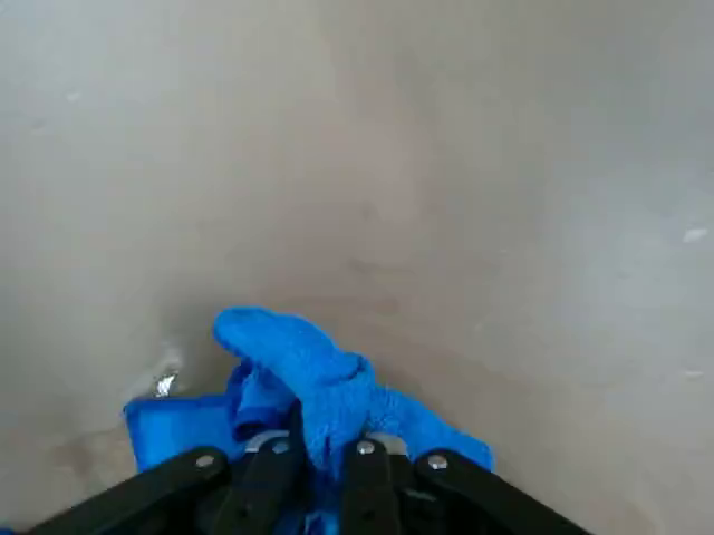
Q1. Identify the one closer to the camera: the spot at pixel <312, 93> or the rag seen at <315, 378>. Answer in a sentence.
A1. For the spot at pixel <312, 93> versus the rag seen at <315, 378>, closer to the camera is the rag seen at <315, 378>.

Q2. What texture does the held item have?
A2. Soft and fuzzy, like terry cloth

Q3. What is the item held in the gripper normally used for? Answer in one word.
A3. Cleaning

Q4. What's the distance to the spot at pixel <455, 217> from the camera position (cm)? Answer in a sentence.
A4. The spot at pixel <455, 217> is at a depth of 19.4 cm.

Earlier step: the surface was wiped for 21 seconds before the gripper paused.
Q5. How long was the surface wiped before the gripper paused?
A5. 21 seconds

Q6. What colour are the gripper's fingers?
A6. The gripper's fingers are black.

